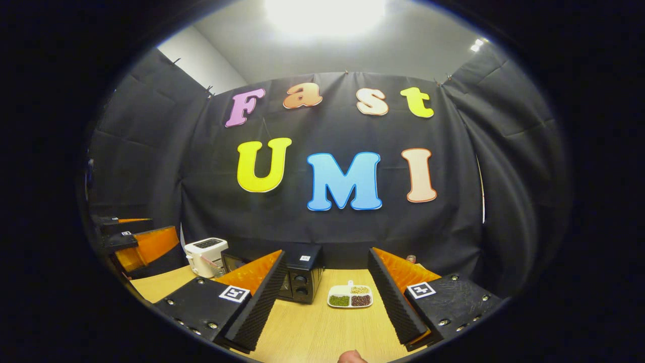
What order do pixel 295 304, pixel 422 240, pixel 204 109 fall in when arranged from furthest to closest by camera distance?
1. pixel 204 109
2. pixel 422 240
3. pixel 295 304

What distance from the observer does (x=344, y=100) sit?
2.537 feet

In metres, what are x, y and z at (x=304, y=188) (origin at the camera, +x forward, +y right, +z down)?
(0.737, -0.092, 0.019)

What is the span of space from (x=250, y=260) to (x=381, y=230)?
0.555 metres

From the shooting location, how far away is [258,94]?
2.772 feet

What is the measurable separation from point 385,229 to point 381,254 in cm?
60.6

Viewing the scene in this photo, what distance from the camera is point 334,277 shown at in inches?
23.96

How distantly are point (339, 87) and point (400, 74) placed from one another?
1.706 ft

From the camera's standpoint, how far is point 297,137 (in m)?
0.768

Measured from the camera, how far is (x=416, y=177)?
26.65 inches

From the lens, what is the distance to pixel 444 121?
693 millimetres

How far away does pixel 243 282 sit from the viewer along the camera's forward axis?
81mm

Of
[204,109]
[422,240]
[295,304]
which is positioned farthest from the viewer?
[204,109]

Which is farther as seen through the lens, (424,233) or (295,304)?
(424,233)

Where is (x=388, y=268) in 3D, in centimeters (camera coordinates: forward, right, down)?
(10.3, 4.9, 7.3)

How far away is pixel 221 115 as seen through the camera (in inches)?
33.53

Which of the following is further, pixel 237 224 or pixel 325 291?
pixel 237 224

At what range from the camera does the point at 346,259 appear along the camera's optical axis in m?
0.682

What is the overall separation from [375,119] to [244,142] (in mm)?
721

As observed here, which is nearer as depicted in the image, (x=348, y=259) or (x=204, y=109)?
(x=348, y=259)

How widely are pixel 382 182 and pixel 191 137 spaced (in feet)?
4.370

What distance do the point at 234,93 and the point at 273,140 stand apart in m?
0.661

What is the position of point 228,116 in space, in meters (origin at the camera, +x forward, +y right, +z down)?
(0.841, -0.640, -0.518)
